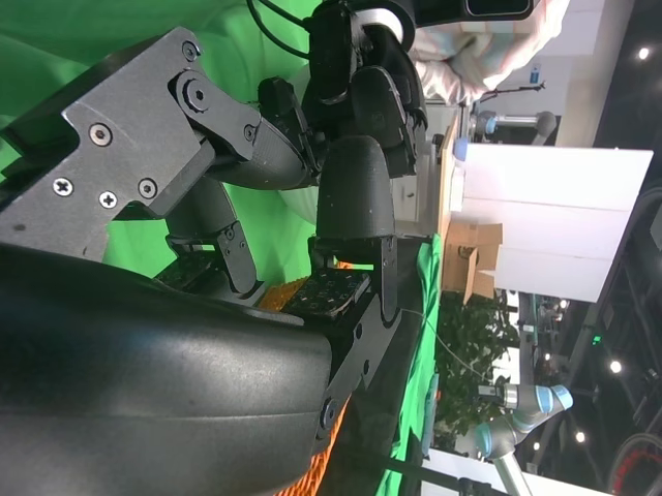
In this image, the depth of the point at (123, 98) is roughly 9.7 cm.
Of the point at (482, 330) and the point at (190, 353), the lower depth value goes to the point at (190, 353).
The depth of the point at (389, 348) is 108.1 cm.
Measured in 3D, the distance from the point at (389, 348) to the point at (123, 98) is 105.0 cm.
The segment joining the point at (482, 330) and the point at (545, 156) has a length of 243.4 cm.
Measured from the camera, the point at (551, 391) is 117.8 cm away.
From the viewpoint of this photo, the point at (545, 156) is 205.5 cm away.
